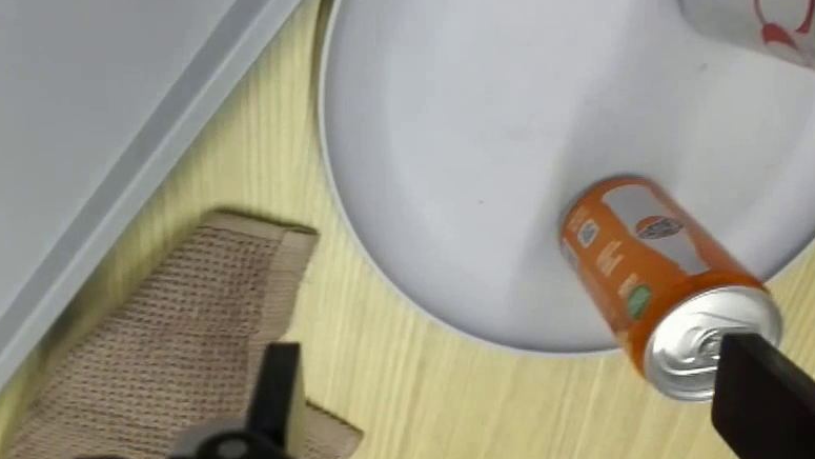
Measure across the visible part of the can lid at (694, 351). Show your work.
True span ≈ 5.3 cm
Endpoints: (653, 384), (766, 294)
Span in the image = sqrt((766 - 653)^2 + (384 - 294)^2) = 144 px
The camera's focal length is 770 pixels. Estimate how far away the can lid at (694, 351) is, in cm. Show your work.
Depth = focal length * true span / span in the image = 770 * 5.3 / 144 = 28.3 cm
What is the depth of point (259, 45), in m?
0.313
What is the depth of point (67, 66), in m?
0.324
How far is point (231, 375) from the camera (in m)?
0.376
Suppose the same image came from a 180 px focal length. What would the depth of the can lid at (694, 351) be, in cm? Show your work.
Depth = focal length * true span / span in the image = 180 * 5.3 / 144 = 6.6 cm
